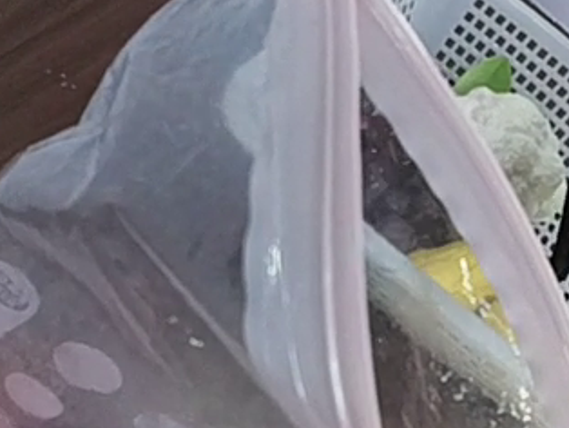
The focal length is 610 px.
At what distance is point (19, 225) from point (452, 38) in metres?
0.346

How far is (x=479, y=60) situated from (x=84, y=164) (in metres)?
0.316

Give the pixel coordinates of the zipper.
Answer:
[341, 116]

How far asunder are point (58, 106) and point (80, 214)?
15.5cm

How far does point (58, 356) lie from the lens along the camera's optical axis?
0.876 ft

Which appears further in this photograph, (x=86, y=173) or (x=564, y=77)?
(x=564, y=77)

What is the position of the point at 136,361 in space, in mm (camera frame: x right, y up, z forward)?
(-67, -64, 261)

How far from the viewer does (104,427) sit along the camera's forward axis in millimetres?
261

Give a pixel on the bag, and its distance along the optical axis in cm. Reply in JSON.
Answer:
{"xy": [142, 354], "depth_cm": 26.1}

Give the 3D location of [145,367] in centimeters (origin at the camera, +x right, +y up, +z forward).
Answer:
(-6.2, -6.6, 26.0)

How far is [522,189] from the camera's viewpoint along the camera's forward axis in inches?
14.71

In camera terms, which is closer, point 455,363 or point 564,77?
point 455,363

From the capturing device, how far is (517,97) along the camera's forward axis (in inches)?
15.23

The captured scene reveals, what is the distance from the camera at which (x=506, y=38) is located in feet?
1.413

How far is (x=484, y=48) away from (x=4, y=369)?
1.297 ft

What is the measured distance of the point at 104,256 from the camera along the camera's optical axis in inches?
10.72

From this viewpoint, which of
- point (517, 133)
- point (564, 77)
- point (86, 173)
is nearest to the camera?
point (86, 173)

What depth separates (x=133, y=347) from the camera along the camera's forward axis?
0.263 meters

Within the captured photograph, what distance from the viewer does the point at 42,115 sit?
393 millimetres
